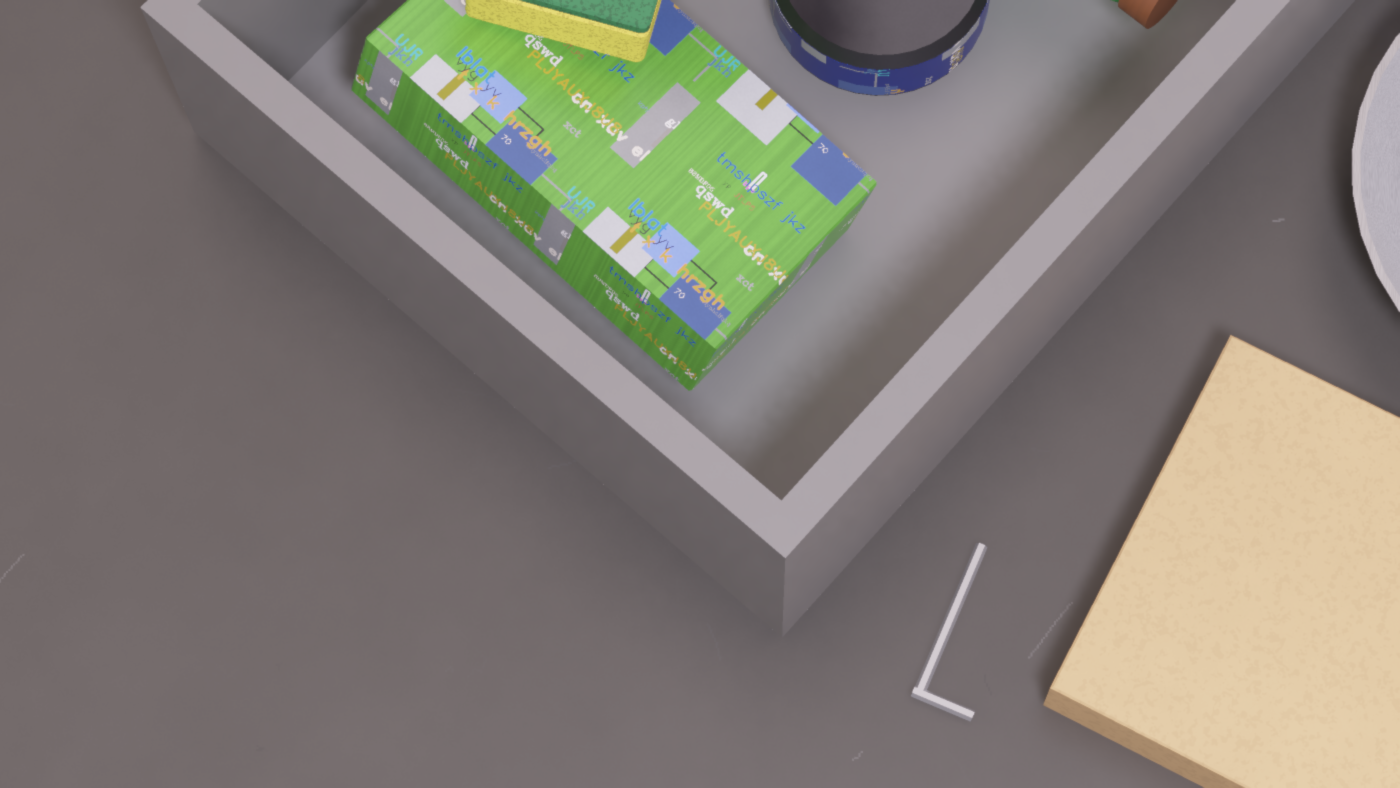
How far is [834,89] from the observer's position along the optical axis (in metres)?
1.308

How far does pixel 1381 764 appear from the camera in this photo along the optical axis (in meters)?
1.200

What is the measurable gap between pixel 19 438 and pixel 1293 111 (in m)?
0.498

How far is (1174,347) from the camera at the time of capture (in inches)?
50.35

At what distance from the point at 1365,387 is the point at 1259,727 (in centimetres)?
14.7

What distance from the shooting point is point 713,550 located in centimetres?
121.4

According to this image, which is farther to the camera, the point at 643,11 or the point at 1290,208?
the point at 1290,208

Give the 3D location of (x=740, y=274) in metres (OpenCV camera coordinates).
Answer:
(0.015, -0.043, 1.225)

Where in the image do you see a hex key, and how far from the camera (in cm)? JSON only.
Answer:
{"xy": [943, 640], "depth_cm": 124.4}

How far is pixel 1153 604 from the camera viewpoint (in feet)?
3.997

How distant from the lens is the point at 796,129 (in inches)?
49.35

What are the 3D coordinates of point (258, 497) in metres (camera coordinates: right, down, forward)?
(-0.164, 0.038, 1.267)

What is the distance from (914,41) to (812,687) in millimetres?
244

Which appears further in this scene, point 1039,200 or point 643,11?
point 1039,200

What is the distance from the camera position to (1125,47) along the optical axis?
51.61 inches

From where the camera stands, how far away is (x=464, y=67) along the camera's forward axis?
48.48 inches

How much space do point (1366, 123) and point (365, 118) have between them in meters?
0.377
